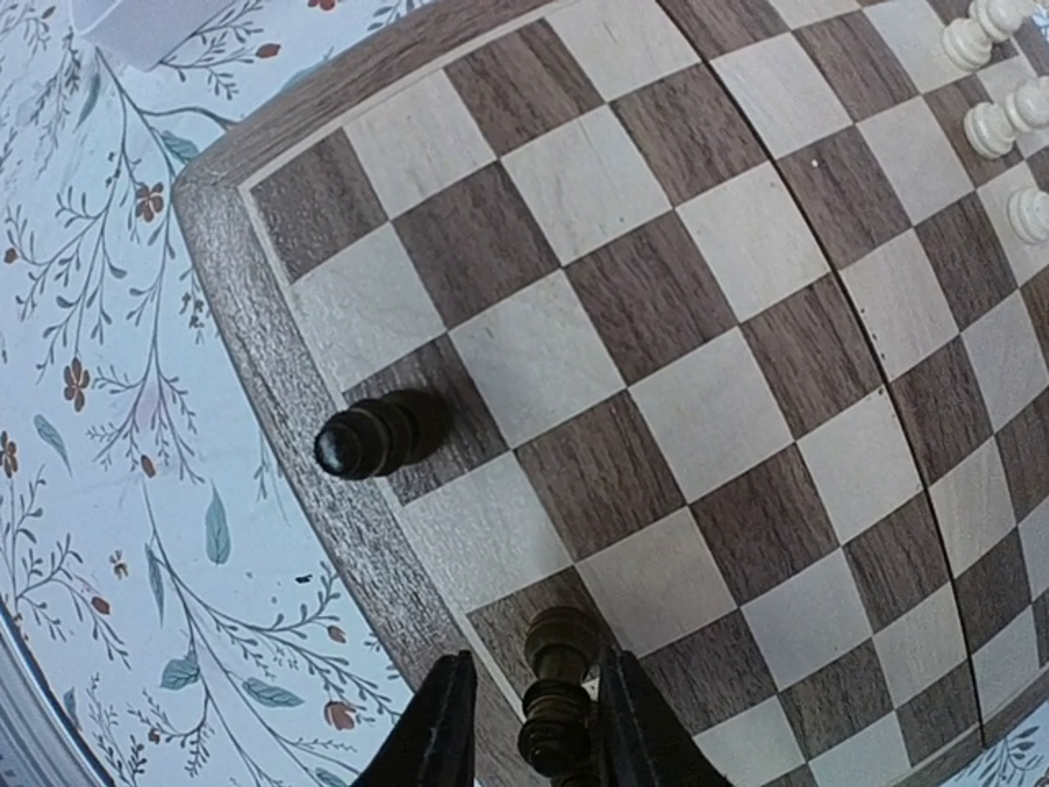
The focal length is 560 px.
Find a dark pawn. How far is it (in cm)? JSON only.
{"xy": [381, 435], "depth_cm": 9.4}
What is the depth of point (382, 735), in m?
0.157
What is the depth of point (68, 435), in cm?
16.3
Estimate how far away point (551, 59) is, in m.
0.122
